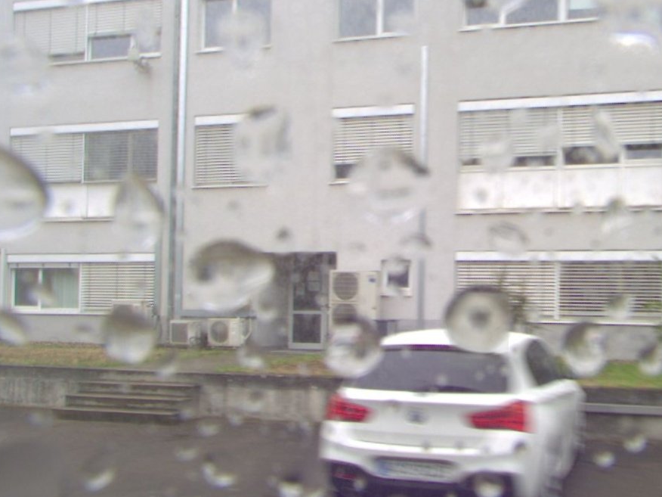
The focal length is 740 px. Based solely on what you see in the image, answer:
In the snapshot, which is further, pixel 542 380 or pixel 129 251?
pixel 129 251

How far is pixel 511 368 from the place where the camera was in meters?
5.22

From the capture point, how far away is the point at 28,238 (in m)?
19.7

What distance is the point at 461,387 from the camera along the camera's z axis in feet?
16.7

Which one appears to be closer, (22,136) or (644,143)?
(644,143)

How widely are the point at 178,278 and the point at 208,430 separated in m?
8.40

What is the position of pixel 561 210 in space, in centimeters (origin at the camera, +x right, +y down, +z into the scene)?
(478, -77, 1501)

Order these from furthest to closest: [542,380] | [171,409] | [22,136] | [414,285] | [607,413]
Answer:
[22,136]
[414,285]
[171,409]
[607,413]
[542,380]

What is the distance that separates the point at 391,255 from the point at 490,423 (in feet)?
36.6

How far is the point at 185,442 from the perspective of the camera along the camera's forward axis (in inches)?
354

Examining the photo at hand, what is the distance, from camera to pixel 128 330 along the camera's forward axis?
703 inches

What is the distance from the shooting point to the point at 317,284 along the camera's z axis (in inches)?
731

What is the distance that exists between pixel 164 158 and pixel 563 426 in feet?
46.4

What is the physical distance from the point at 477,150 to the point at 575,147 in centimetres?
204

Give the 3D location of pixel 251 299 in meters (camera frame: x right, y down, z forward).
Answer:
(-1.78, 1.15, 17.24)

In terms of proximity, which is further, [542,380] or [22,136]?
[22,136]

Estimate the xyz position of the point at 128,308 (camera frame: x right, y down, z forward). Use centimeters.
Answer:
(-465, 137, 1794)

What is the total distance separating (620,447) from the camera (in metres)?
8.64

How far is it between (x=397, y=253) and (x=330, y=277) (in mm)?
2794

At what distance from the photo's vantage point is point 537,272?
1500cm

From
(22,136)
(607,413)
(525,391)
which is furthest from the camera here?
(22,136)

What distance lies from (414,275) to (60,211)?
939 centimetres

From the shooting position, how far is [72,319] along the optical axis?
750 inches
